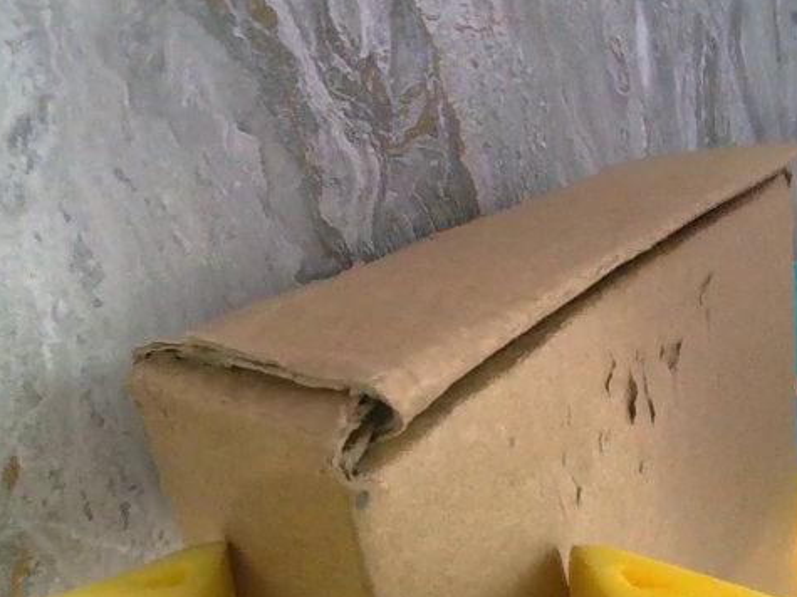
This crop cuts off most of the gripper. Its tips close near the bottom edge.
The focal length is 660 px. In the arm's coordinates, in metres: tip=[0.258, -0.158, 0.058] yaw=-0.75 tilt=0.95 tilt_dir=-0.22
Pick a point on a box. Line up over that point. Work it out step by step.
Box: at (562, 373)
Where the gripper would land: (403, 584)
Gap right in the image ≈ 0.015 m
Gap up in the image ≈ 0.030 m
Image right, in the arm's axes = (cos(yaw), sin(yaw)) = (cos(-0.75), sin(-0.75)) = (0.732, -0.682)
Image up, in the arm's axes = (-sin(yaw), cos(yaw)) = (0.682, 0.732)
Move = gap right × image right + gap up × image up = 0.015 × (0.732, -0.682) + 0.030 × (0.682, 0.732) = (0.031, 0.012) m
Target = tip + move = (0.258, -0.158) + (0.031, 0.012) = (0.289, -0.146) m
Length of the move = √(0.031² + 0.012²) = 0.033 m
Lined up to begin with (within 0.02 m)? 0.033 ≥ 0.02, so no
